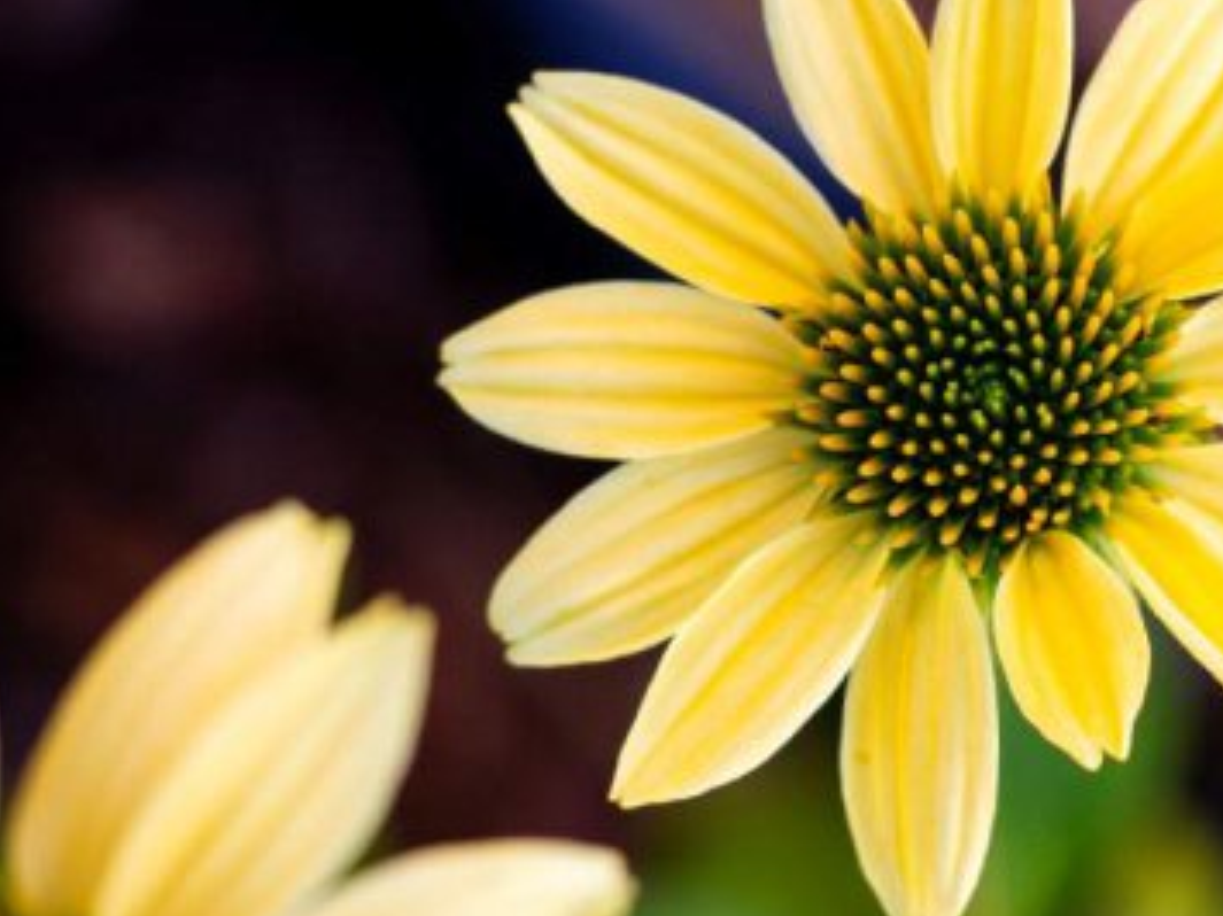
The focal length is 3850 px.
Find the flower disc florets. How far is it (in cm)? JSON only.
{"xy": [987, 377], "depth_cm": 28.2}
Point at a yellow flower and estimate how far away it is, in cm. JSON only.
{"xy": [983, 383], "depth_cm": 28.1}
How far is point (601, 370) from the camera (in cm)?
25.9
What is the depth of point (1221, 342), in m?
0.268
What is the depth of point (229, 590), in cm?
27.6
